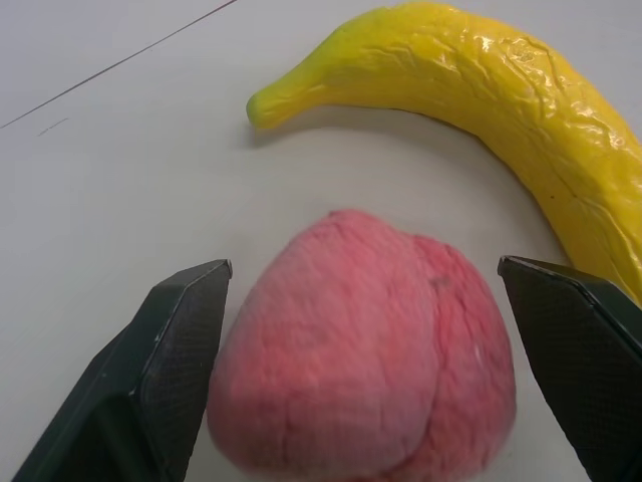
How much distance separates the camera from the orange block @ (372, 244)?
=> This image doesn't seem to have an orange block in it.
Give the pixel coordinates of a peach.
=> (366, 351)
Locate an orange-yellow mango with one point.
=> I can't answer that: there isn't an orange-yellow mango in the photo.
